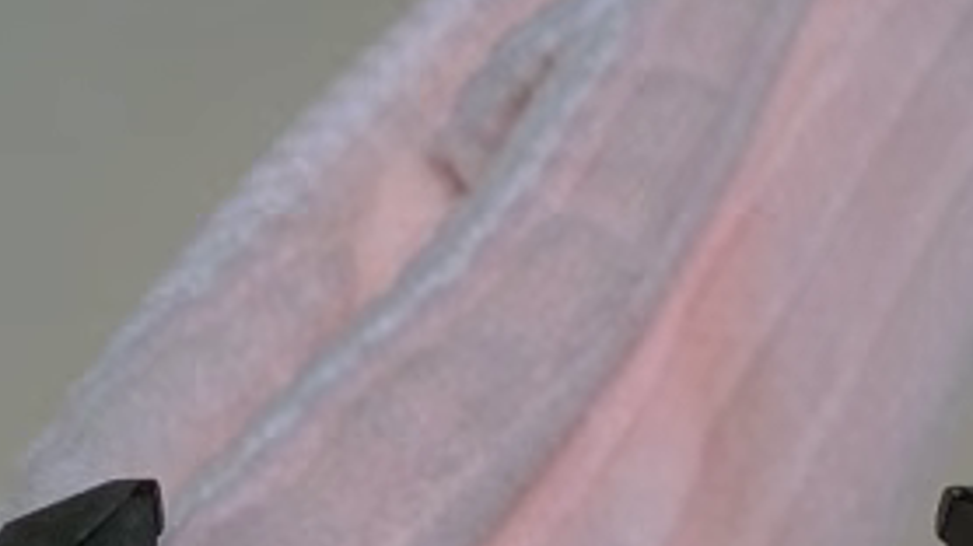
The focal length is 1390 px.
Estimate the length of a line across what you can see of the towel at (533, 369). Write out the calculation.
True size ≈ 11.6 cm
Opposite edges: (200, 232), (905, 523)
Size in pixels = √((905 − 200)² + (523 − 232)²) = 763 px
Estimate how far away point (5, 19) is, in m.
0.264
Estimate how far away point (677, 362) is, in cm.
19.8
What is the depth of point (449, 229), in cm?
20.1
